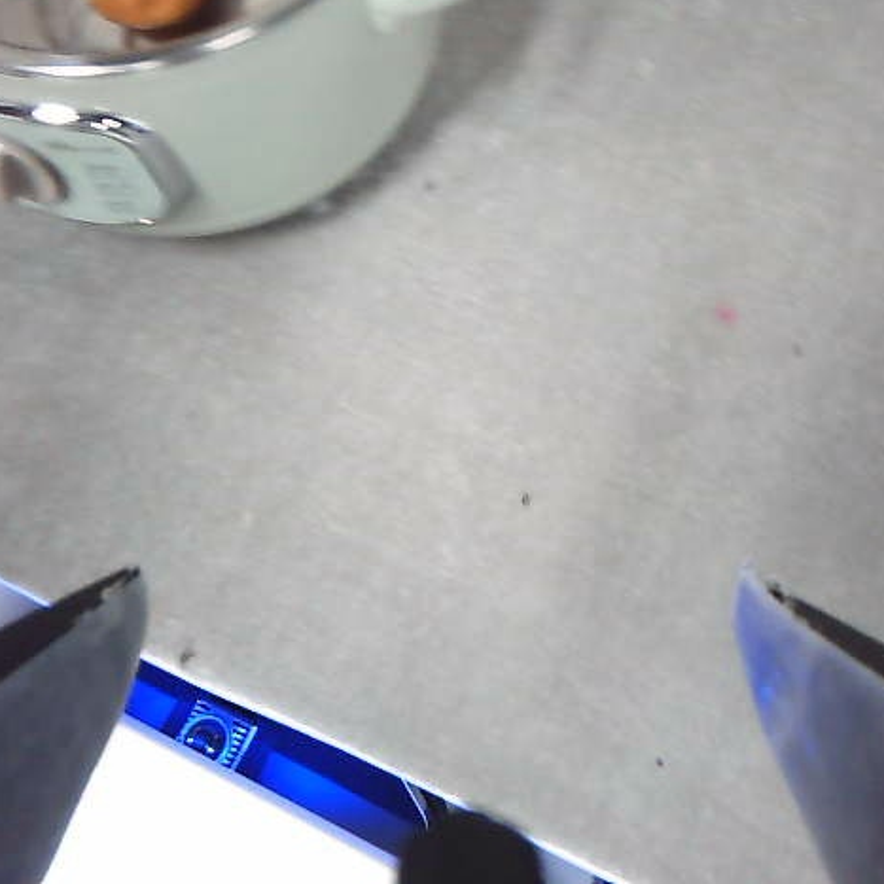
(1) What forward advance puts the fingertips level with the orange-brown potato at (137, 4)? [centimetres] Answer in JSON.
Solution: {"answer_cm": 27.1}
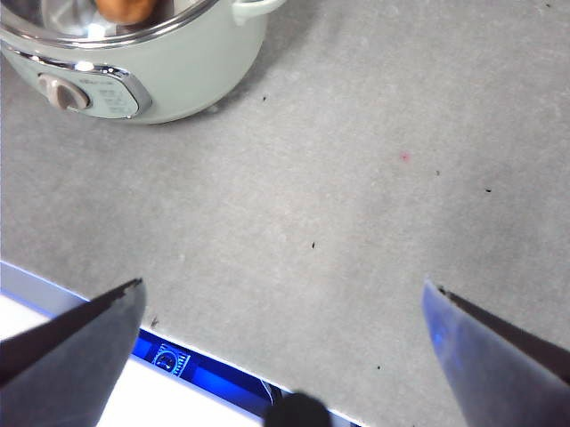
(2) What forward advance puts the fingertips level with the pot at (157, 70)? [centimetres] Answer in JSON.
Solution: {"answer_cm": 22.3}
